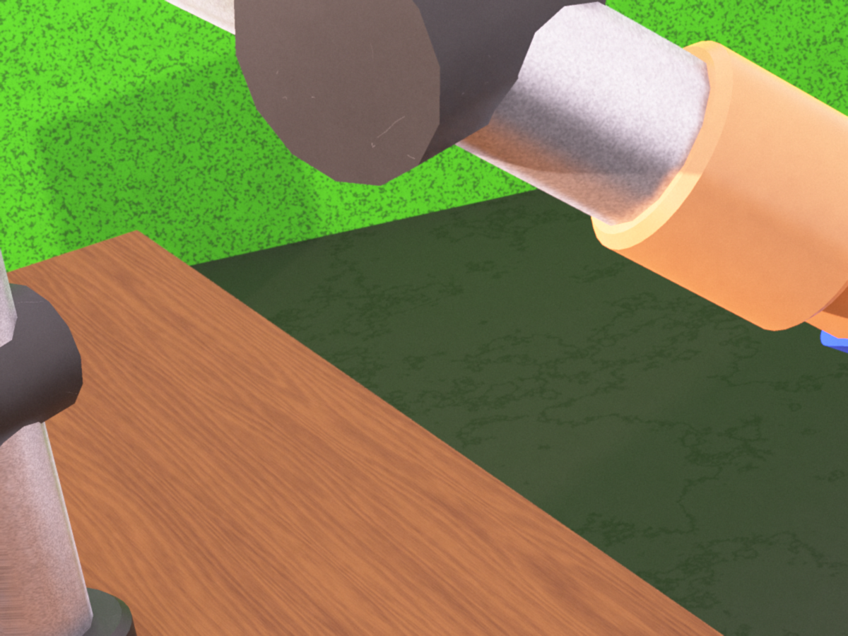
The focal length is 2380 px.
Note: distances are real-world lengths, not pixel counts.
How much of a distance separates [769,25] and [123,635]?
115.73 inches

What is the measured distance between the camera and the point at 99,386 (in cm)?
142.4

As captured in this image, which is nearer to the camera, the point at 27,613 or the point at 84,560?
the point at 27,613

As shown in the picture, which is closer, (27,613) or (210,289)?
(27,613)

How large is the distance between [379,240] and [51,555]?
2.751 metres

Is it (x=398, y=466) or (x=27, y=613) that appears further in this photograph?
(x=398, y=466)

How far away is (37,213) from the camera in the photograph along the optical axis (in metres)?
3.753

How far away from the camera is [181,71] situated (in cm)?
371.3

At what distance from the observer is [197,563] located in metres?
1.196

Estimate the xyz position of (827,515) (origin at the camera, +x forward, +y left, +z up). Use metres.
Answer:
(2.743, -0.466, -0.228)

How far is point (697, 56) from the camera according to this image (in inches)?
23.82

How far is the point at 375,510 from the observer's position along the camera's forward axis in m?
1.217

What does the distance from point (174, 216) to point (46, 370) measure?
278.5cm

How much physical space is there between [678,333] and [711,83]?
270.1cm

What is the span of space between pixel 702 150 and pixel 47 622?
0.561 meters

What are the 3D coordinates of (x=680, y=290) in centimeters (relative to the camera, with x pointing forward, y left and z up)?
(341.1, -36.9, 3.9)

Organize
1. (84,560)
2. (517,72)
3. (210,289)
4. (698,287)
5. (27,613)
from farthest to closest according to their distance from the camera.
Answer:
1. (210,289)
2. (84,560)
3. (27,613)
4. (698,287)
5. (517,72)

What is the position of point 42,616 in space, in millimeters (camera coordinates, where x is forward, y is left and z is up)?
(1058, 170, -133)

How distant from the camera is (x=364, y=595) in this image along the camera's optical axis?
3.734 feet

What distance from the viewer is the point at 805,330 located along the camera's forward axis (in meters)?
3.218

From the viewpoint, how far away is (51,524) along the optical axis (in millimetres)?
1051

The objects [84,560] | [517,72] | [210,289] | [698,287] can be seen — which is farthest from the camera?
[210,289]

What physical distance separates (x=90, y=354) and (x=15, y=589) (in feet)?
1.421
